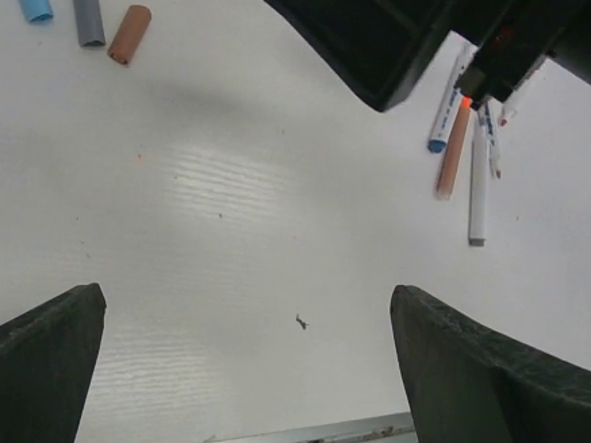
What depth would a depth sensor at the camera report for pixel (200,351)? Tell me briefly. Along the camera's viewing axis, pixel (200,351) is 30.1 centimetres out.
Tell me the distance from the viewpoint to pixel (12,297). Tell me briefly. In camera coordinates, pixel (12,297) has a depth of 24.0 centimetres.
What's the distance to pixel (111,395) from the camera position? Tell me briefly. Measured from the camera, pixel (111,395) is 26.8 centimetres away.
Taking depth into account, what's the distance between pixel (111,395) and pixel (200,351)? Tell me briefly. Measured in 3D, the distance from pixel (111,395) to pixel (200,351) is 5.5 centimetres.
